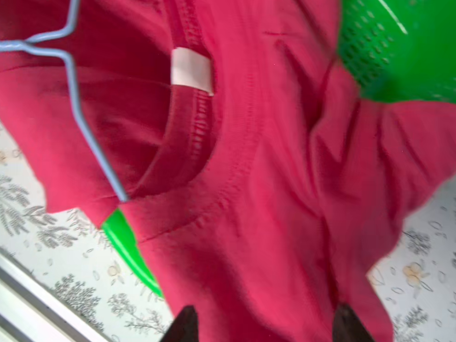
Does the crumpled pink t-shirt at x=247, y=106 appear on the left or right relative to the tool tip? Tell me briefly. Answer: Easy: left.
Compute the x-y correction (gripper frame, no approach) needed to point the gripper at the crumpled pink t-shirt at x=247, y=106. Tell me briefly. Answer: Shift 10 mm left and 27 mm up.
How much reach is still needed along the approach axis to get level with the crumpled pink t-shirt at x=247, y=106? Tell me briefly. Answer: That'd be 105 mm.
